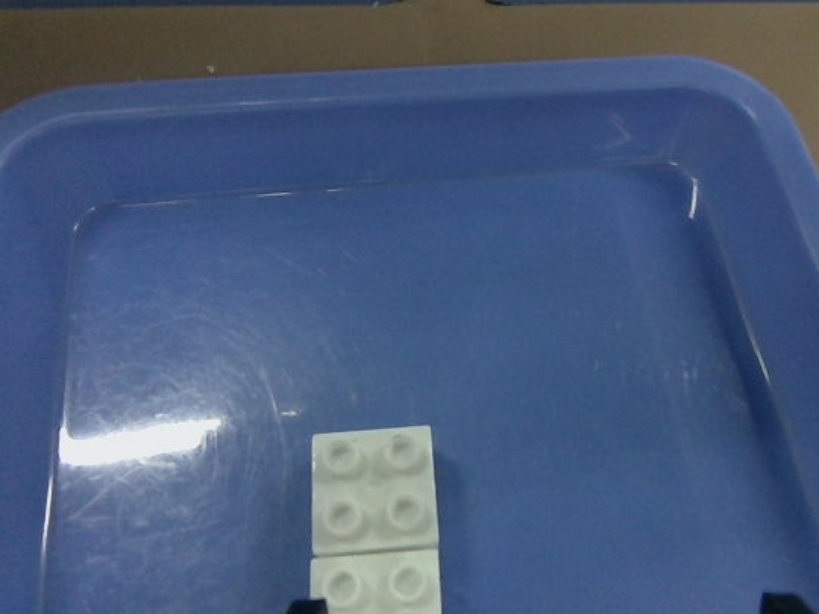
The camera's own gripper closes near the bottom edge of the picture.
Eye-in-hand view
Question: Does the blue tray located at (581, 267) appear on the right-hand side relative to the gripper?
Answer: yes

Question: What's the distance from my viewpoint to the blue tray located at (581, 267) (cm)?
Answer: roughly 24.3 centimeters

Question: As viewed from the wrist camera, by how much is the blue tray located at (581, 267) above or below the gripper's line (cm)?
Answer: 8.0 centimeters up

